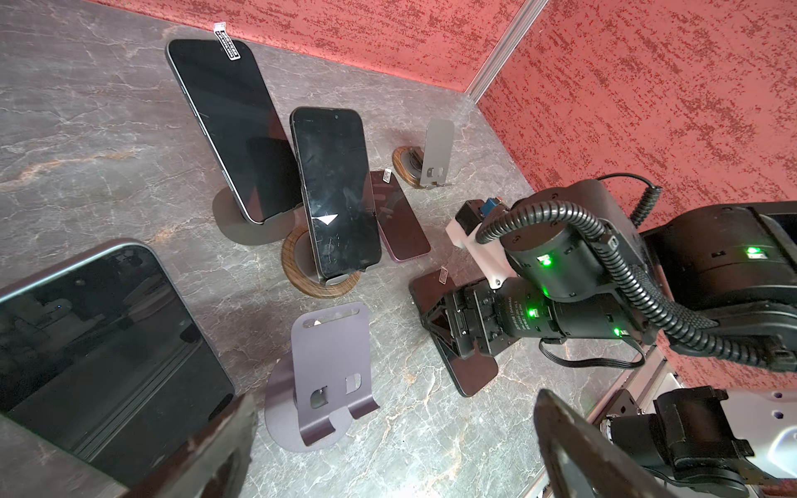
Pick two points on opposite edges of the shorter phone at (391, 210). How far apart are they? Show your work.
Real span ≈ 14.5 cm
Edges: (374, 171), (413, 258)
Apparent span = √((413 − 374)² + (258 − 171)²) = 95 px
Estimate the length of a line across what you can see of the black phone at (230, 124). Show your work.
Real span ≈ 6.9 cm
Edges: (206, 136), (273, 105)
Apparent span = √((273 − 206)² + (136 − 105)²) = 74 px
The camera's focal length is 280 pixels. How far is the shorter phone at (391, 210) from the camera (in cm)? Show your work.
Depth = focal length × real span ÷ apparent span = 280 × 14.5 ÷ 95 = 42.7 cm
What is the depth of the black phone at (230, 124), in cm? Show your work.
Depth = focal length × real span ÷ apparent span = 280 × 6.9 ÷ 74 = 26.1 cm
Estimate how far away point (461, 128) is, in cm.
67.3
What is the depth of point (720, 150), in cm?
48.6
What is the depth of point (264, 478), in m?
0.219
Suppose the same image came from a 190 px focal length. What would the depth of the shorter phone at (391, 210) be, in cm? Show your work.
Depth = focal length × real span ÷ apparent span = 190 × 14.5 ÷ 95 = 29.0 cm
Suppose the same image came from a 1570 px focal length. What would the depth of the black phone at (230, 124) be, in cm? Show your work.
Depth = focal length × real span ÷ apparent span = 1570 × 6.9 ÷ 74 = 146.4 cm
